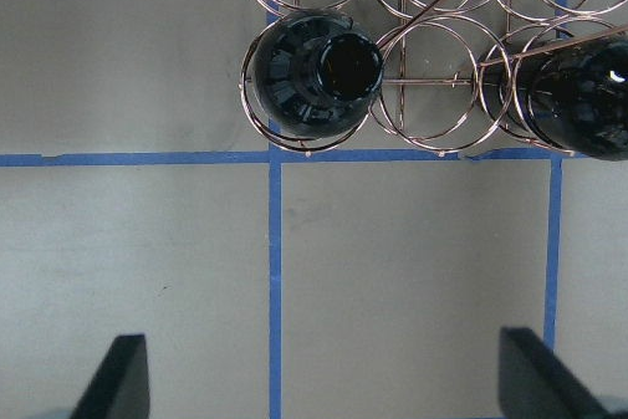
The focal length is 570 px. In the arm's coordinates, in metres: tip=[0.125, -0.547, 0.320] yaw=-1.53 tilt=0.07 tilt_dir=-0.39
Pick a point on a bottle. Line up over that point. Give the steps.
Bottle: at (318, 69)
Where the gripper would land: (281, 189)
Gap right in the picture: about 0.007 m
Gap up in the picture: about 0.081 m
Picture right, in the arm's axes = (cos(yaw), sin(yaw)) = (cos(-1.53), sin(-1.53)) = (0.041, -0.999)
Picture up, in the arm's axes = (-sin(yaw), cos(yaw)) = (0.999, 0.041)
Move = gap right * picture right + gap up * picture up = 0.007 * (0.041, -0.999) + 0.081 * (0.999, 0.041) = (0.081, -0.004) m
New position = tip + move = (0.125, -0.547) + (0.081, -0.004) = (0.206, -0.551) m
Distance to move = sqrt(0.081^2 + (-0.004)^2) = 0.081 m
Lined up to begin with (within 0.02 m)? 0.081 >= 0.02, so no
